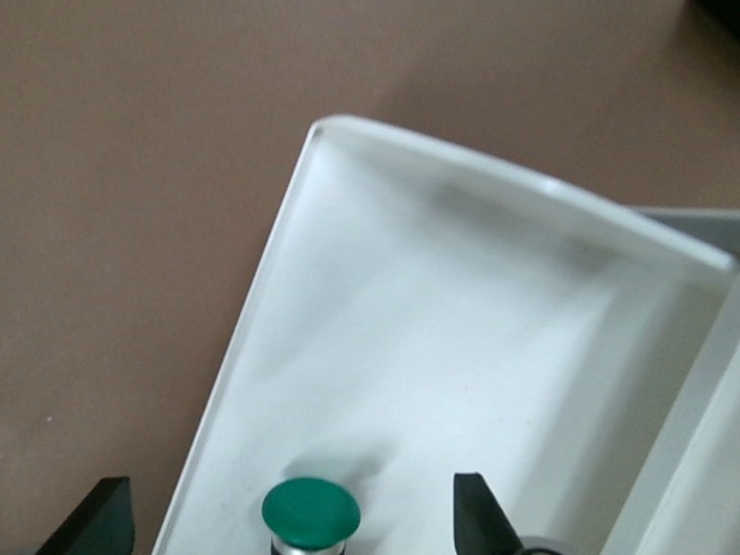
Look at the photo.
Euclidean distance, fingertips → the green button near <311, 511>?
5.3 centimeters.
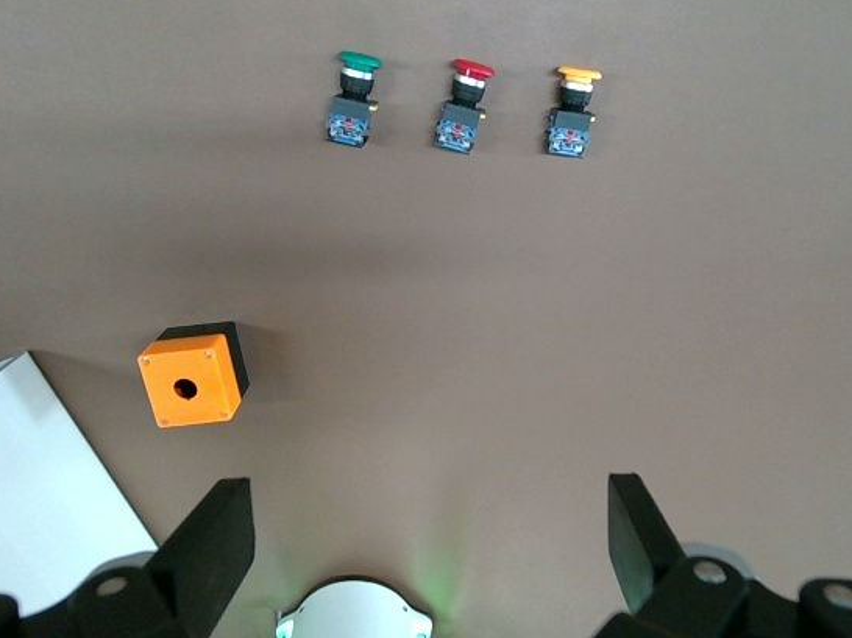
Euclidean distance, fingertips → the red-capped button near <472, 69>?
42.1 centimeters.
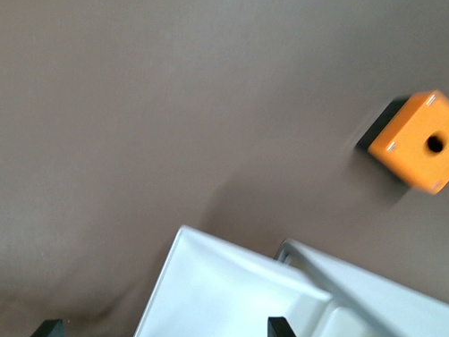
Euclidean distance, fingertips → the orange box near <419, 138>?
32.9 centimeters.
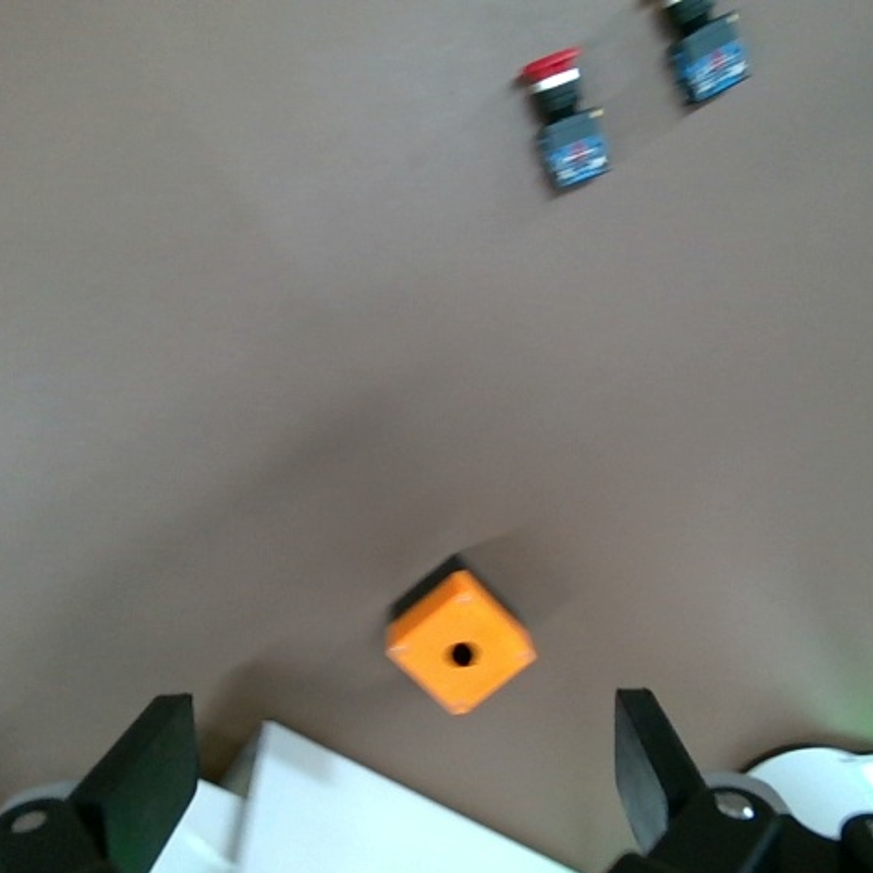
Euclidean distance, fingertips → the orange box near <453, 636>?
34.9 centimeters.
